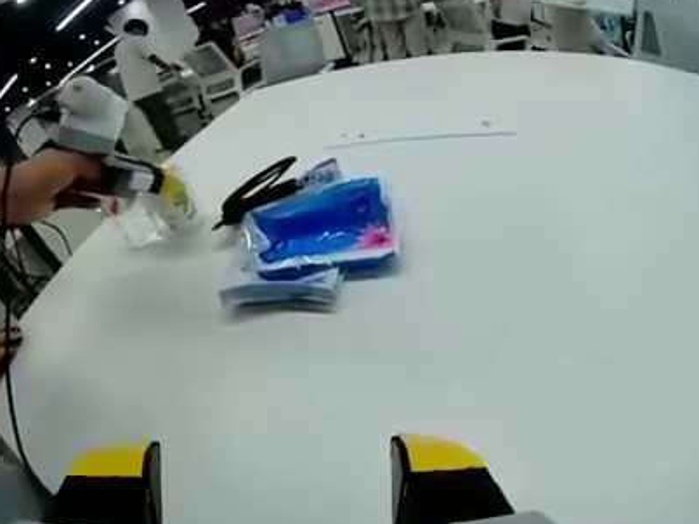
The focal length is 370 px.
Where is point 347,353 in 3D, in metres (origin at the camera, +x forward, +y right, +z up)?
(0.261, 0.000, -0.065)

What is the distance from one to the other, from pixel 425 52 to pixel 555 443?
2850mm

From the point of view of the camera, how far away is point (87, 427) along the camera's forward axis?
0.244m

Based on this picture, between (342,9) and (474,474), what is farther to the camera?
(342,9)

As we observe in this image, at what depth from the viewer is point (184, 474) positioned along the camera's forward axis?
203 mm

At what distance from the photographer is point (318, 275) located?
1.035 feet

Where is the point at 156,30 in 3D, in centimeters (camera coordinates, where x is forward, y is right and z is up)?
(410.5, -260.9, 355.1)

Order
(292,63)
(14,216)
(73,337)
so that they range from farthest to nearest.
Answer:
(292,63) > (73,337) > (14,216)

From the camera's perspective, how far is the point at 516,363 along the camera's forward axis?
221 millimetres

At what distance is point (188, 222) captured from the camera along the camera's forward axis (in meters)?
0.453

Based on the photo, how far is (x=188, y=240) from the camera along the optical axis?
0.452 m

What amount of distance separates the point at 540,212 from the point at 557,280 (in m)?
0.093

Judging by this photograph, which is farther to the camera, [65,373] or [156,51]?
[156,51]

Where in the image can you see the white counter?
[614, 261]

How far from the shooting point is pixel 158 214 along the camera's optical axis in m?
0.443

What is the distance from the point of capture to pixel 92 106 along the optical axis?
0.868 ft

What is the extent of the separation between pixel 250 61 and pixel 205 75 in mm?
411
